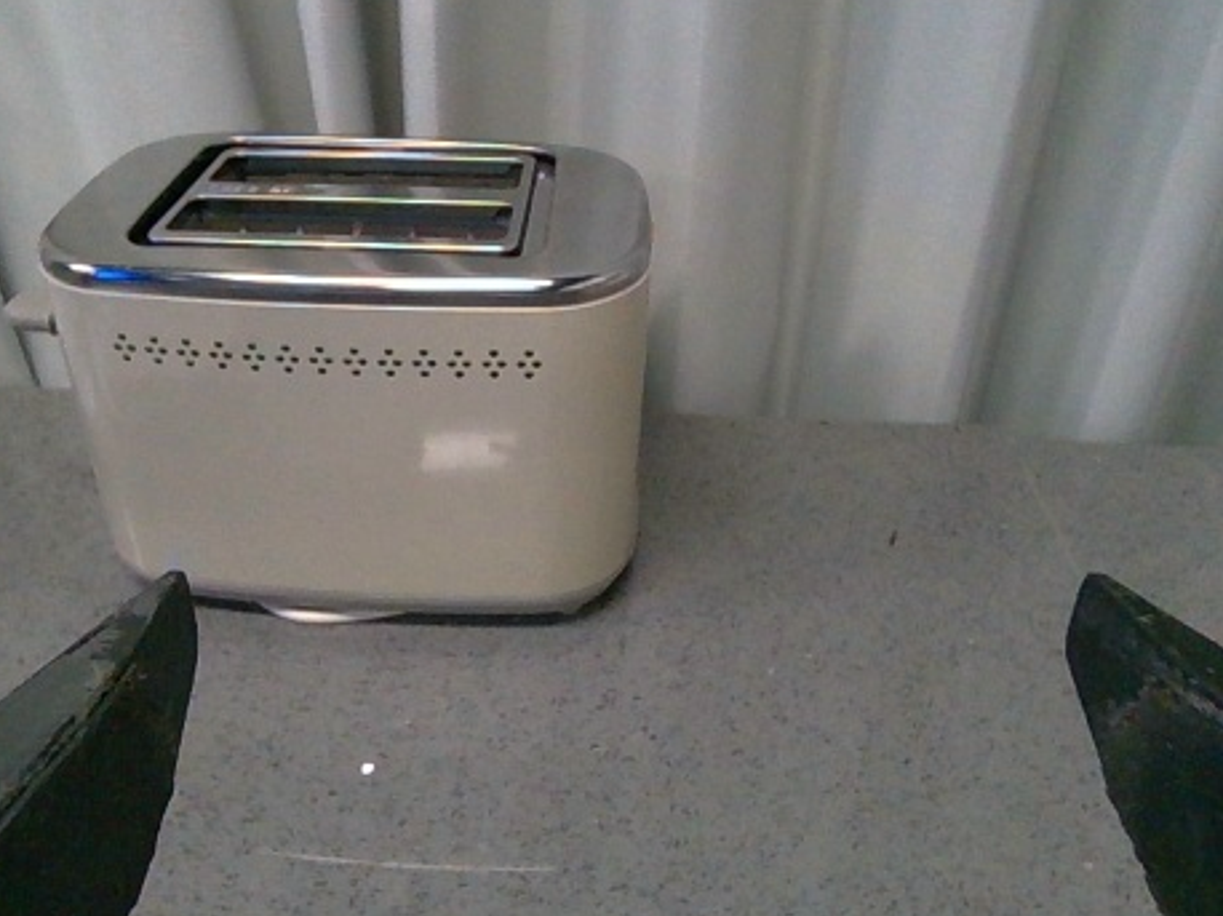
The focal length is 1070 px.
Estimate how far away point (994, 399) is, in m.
0.663
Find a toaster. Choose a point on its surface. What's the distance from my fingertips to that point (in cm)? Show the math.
Where the fingertips would meet: at (605, 601), depth ≈ 10.0 cm
Toaster: at (356, 351), depth ≈ 41.3 cm
Ahead = object depth − fingertip depth = 41.3 − 10.0 = 31.3 cm
Right of the fingertips ≈ -7.2 cm
Down from the fingertips ≈ -2.7 cm
Straight-line distance = √(ahead² + right² + down²) = √(31.3² + (-7.2)² + (-2.7)²) = 32.2 cm
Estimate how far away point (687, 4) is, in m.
0.537
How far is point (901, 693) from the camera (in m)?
0.454
